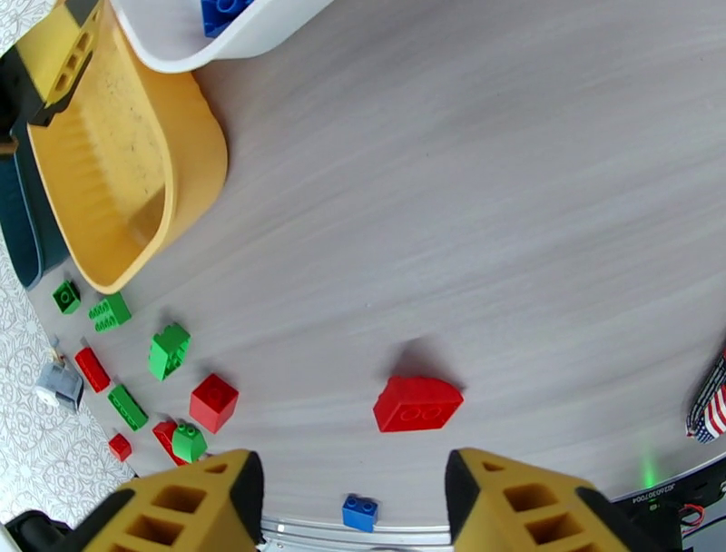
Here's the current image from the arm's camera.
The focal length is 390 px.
If you crop this photo from the bottom edge upward, is the blue lego @ <358, 510> the last of the two to be cut away, compared with the red lego @ <412, 403>?
=> no
Is it false that the yellow tub @ <132, 160> sits right of the photo's centre?
=> yes
